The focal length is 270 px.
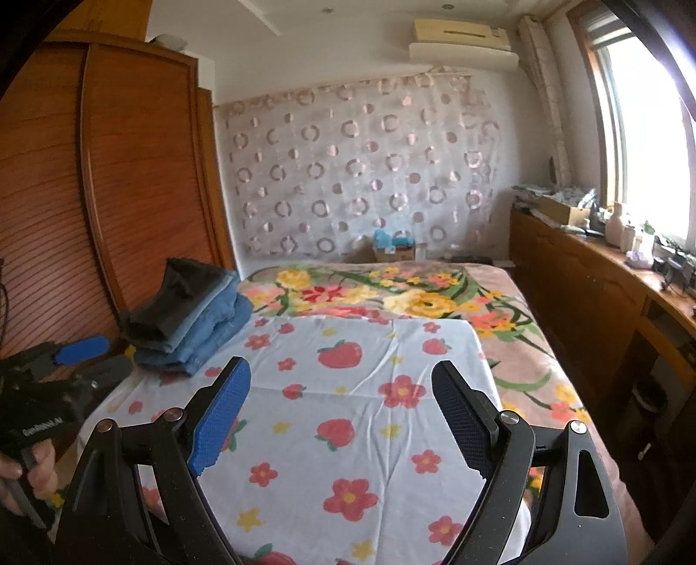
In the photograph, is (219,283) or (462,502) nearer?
(462,502)

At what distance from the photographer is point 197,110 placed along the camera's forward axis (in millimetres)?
1050

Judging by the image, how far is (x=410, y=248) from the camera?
1964 millimetres

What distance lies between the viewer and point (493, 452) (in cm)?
6.1

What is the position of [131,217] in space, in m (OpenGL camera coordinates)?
(-0.828, 0.280, -0.790)

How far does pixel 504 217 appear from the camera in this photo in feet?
6.040

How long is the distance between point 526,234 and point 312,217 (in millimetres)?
1708

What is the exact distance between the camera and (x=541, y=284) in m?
1.419

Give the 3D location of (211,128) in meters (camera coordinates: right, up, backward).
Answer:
(-1.146, 1.414, -1.865)

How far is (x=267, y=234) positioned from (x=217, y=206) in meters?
0.530

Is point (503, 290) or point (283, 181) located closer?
point (503, 290)

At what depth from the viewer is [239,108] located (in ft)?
5.944

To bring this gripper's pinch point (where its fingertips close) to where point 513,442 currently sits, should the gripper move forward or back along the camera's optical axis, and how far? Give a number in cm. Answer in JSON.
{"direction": "back", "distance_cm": 7.2}

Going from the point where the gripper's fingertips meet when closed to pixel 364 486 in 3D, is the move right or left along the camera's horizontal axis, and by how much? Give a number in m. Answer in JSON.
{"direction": "right", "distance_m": 0.024}

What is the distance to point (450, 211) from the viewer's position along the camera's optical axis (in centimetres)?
191.8

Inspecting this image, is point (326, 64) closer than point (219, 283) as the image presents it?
No

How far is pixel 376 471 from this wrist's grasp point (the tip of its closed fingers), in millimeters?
215

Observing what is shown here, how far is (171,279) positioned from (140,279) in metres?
0.574

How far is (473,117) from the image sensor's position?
61.30 inches

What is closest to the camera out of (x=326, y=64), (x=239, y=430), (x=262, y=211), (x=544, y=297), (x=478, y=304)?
(x=239, y=430)

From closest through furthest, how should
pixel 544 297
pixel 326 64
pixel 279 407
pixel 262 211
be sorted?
pixel 279 407, pixel 544 297, pixel 326 64, pixel 262 211

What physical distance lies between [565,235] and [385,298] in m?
1.140

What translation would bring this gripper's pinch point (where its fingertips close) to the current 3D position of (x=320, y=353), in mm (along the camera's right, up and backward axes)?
(-37, -80, -341)

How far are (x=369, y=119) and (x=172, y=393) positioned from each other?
6.797 ft

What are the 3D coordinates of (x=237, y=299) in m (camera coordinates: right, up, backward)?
(-0.240, -0.026, -0.589)

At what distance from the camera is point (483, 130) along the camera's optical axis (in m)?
1.588

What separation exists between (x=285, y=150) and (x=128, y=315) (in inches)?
76.73
